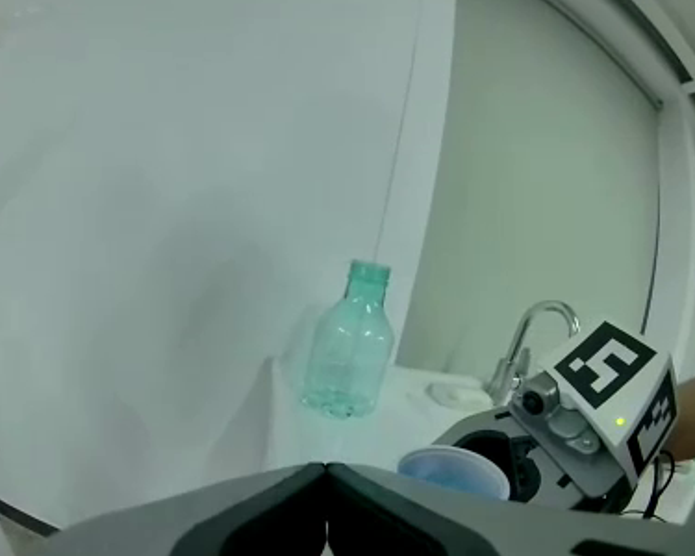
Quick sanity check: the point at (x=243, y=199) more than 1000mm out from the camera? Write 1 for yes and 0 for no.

0

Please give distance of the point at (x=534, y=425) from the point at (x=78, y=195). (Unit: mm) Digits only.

795

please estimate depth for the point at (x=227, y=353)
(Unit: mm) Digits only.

505

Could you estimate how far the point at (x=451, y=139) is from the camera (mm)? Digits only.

760

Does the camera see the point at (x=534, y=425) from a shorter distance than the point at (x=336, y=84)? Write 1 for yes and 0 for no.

1

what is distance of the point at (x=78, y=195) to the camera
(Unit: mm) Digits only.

439

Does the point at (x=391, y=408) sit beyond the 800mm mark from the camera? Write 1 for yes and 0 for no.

0

